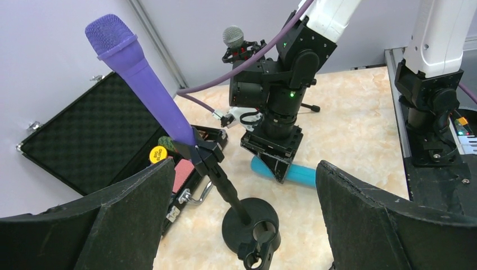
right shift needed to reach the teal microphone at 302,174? Yes.
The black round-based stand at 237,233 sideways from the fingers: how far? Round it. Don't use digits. One centimetre to the left.
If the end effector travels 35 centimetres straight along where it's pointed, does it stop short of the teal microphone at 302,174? No.
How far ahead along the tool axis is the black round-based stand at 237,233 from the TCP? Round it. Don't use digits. Seven centimetres.
